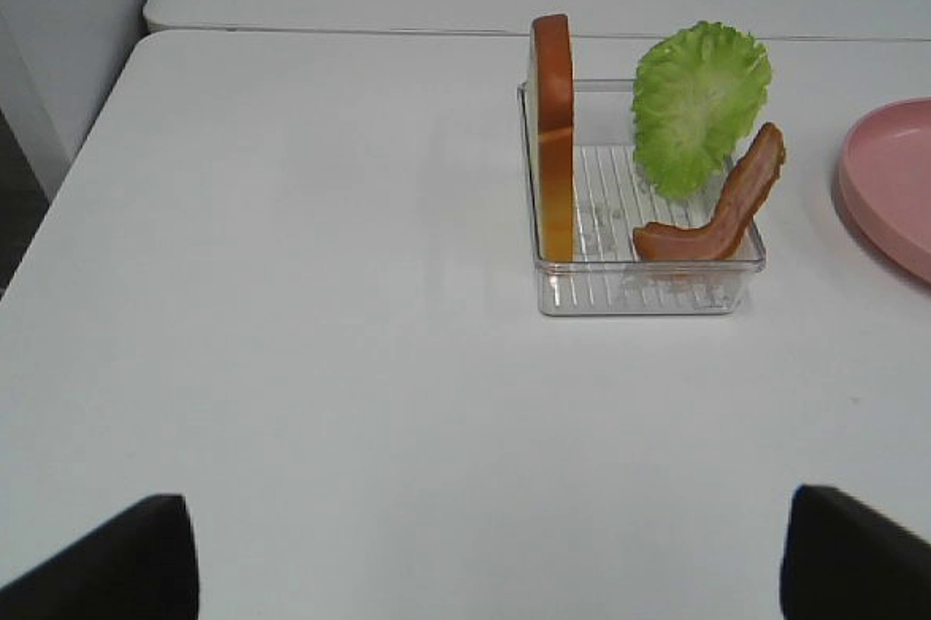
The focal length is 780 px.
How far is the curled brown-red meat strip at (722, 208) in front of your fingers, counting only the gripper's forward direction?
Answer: 395 mm.
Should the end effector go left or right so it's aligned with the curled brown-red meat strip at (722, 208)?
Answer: Right.
